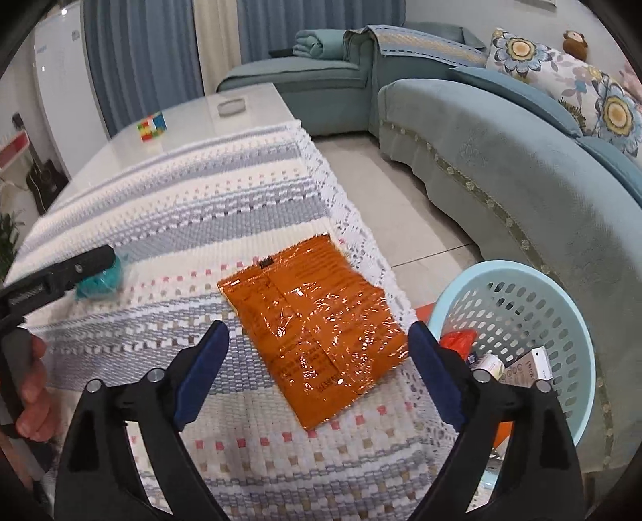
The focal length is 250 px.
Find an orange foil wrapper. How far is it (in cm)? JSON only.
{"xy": [317, 337], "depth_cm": 12.8}
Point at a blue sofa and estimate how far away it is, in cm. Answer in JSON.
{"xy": [521, 160], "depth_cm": 39.9}
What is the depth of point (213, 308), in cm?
15.5
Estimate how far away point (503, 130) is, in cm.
42.8
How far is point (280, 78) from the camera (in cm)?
87.4
